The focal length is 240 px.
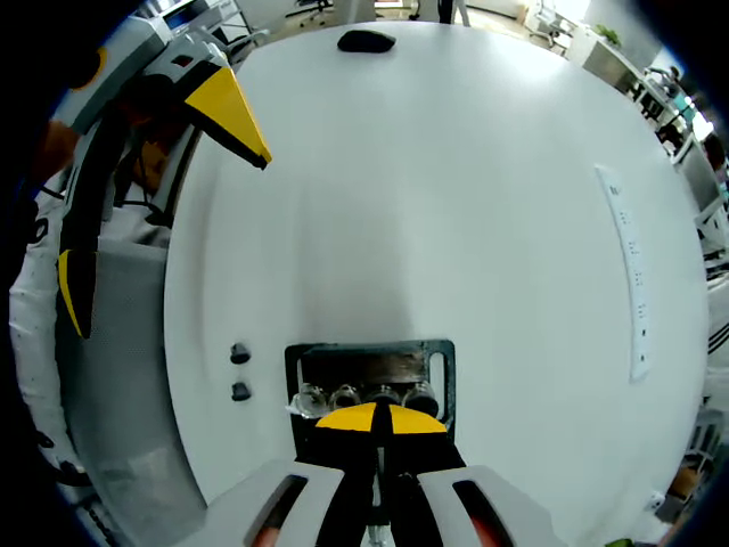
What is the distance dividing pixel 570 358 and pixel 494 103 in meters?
0.315

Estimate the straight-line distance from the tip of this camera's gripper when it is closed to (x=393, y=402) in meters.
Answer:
0.007

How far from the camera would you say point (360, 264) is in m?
0.195

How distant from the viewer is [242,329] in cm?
19.4

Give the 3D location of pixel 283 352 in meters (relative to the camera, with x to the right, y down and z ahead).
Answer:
(-0.079, 0.053, 0.189)

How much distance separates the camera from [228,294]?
0.653ft

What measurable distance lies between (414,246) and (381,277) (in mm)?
37

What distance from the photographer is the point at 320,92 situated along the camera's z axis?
0.230 m

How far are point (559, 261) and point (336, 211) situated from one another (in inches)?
8.62

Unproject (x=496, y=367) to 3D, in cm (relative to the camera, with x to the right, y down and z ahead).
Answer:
(10.0, 6.5, 17.8)

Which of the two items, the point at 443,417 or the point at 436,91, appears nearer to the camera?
the point at 443,417

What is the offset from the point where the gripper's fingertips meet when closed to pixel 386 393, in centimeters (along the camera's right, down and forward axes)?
(0.2, -0.1, 0.7)

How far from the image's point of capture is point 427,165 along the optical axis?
20.5cm

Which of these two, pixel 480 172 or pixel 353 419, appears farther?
pixel 480 172

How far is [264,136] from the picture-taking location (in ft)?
0.738

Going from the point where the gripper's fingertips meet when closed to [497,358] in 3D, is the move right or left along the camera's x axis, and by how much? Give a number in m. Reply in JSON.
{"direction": "right", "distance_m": 0.097}

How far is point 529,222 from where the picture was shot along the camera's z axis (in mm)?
192

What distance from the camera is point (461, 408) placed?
0.175m

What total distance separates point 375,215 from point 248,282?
0.422 feet

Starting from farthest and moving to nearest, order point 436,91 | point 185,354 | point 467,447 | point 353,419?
1. point 436,91
2. point 185,354
3. point 467,447
4. point 353,419

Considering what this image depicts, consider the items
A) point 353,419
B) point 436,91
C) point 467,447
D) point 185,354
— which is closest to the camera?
point 353,419

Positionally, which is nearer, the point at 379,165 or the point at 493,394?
the point at 493,394

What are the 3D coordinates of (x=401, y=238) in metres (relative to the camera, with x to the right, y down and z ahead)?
(0.021, -0.043, 0.196)

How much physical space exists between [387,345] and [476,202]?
0.489ft

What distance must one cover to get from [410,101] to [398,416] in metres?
0.304

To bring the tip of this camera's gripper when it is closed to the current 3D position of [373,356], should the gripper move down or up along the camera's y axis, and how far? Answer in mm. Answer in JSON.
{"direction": "up", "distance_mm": 22}

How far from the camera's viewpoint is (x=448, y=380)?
175mm
